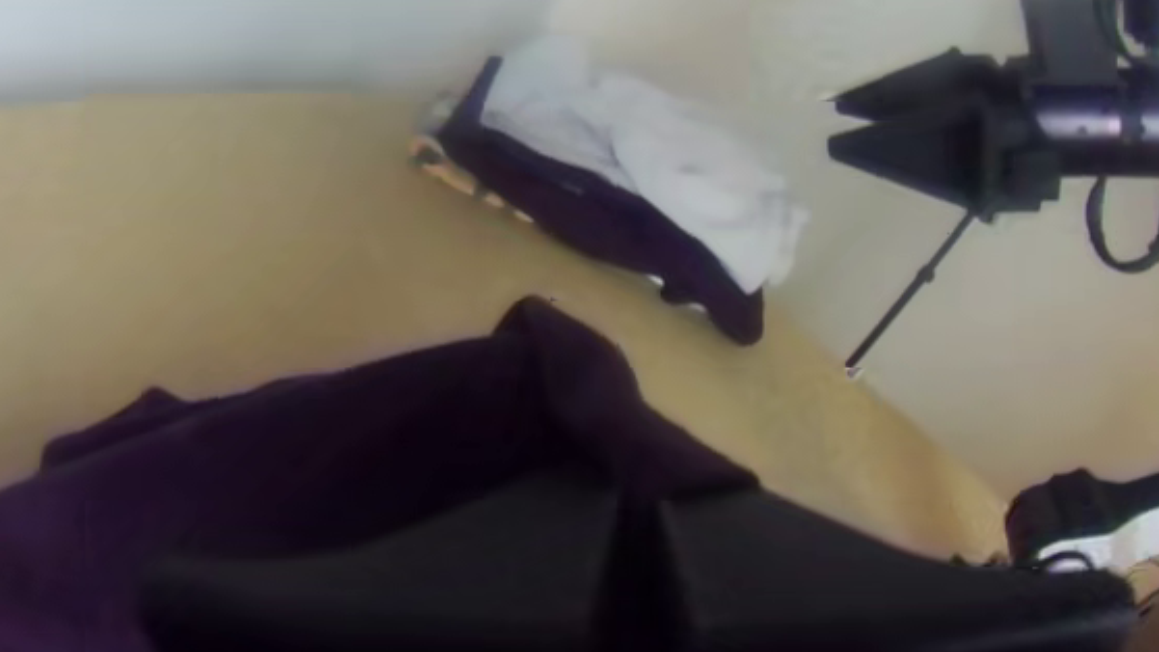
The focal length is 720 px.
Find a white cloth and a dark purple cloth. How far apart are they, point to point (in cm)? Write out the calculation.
White cloth: pixel (582, 113), depth ≈ 53.9 cm
Dark purple cloth: pixel (570, 200), depth ≈ 55.6 cm
Offset in the image plane ≈ 6.7 cm
Depth offset = 55.6 - 53.9 = 1.7 cm
Total distance = √(offset in the image plane² + depth offset²) = √(6.7² + 1.7²) = 6.9 cm
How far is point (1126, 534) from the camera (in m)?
0.366
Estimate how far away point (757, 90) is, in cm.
189.3
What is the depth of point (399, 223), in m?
0.480
